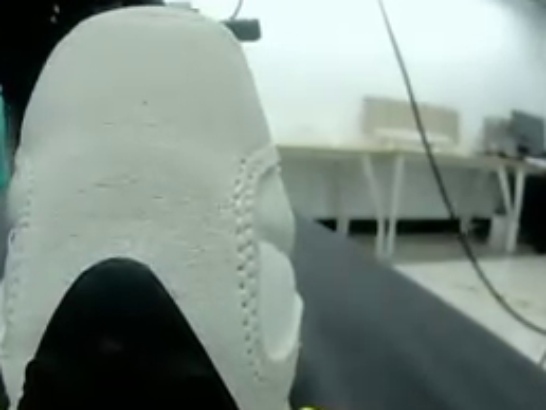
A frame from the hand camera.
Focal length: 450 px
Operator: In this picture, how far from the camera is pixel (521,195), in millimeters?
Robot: 3523 millimeters
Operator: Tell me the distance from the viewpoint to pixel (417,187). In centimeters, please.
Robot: 361.8 centimeters
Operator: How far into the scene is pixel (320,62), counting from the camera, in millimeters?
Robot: 3260 millimeters
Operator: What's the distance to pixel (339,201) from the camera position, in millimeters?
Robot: 3475 millimeters
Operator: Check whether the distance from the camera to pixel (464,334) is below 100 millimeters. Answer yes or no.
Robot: no
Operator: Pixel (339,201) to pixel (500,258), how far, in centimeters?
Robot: 142.0 centimeters
